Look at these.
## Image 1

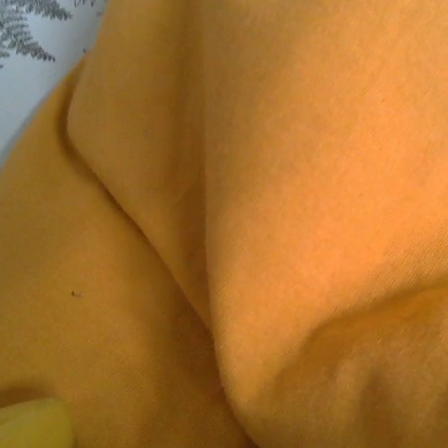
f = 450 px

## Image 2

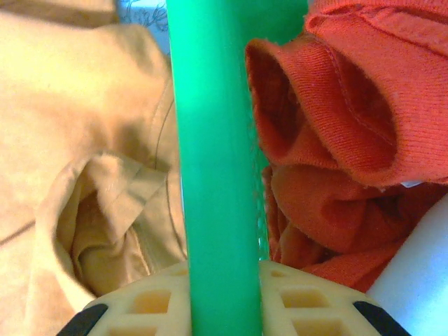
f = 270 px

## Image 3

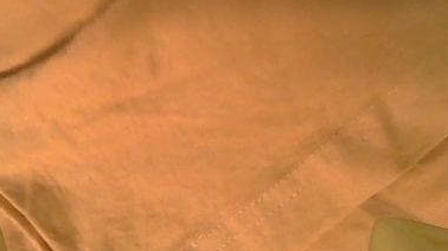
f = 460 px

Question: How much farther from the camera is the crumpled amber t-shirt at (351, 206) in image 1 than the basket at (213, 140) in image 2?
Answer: 1.1 inches

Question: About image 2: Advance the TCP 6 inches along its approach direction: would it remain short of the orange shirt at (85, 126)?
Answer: no

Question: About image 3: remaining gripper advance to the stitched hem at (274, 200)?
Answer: around 2.4 inches

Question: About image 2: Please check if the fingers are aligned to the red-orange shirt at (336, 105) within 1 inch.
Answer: no

